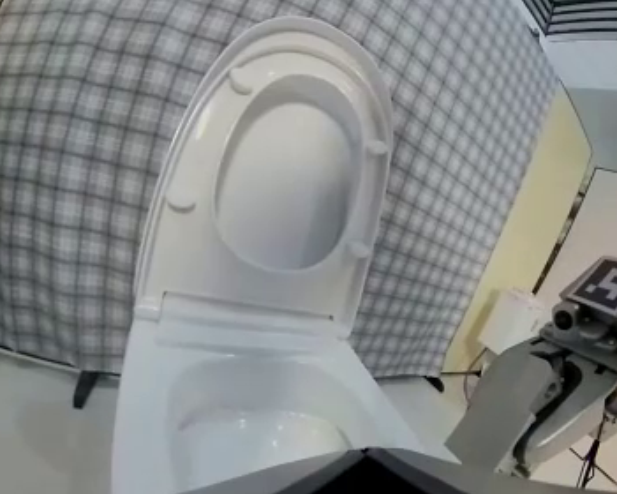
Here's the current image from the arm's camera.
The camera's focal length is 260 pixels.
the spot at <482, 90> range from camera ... 80.6 centimetres
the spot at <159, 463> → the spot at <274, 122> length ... 49.3 centimetres
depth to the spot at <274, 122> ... 46.2 centimetres
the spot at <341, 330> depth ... 49.4 centimetres
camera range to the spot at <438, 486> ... 4.8 centimetres
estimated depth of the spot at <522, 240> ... 114.3 centimetres
